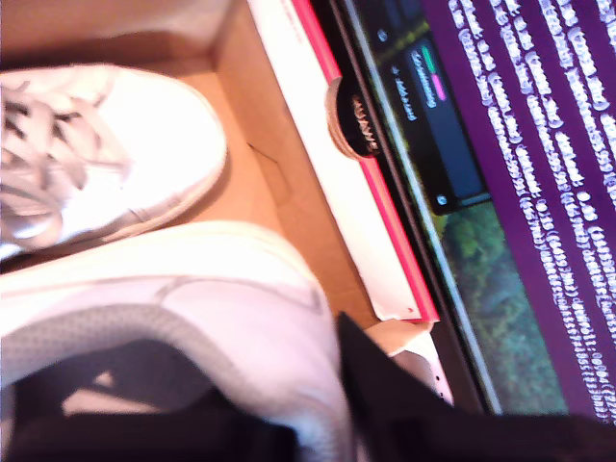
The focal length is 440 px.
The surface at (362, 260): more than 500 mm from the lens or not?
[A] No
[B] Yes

A

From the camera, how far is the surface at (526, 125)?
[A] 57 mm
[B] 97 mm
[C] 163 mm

C

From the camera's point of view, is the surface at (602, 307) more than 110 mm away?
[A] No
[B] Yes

B

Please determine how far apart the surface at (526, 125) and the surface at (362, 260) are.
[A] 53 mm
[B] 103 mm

B

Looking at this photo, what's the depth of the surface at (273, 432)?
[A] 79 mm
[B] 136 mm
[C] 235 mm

A

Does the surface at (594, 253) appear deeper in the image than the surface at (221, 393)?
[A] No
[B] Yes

B

